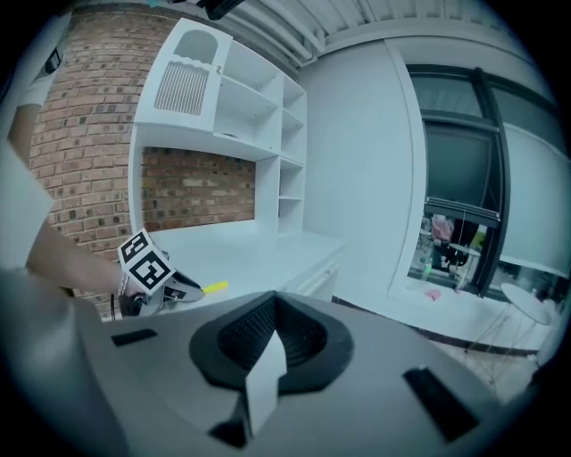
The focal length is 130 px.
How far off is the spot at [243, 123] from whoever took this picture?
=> Somewhere near 743mm.
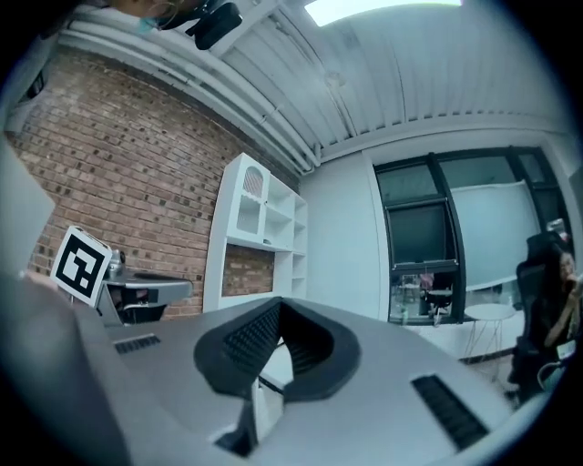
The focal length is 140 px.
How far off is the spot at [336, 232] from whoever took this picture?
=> Somewhere near 1620mm.
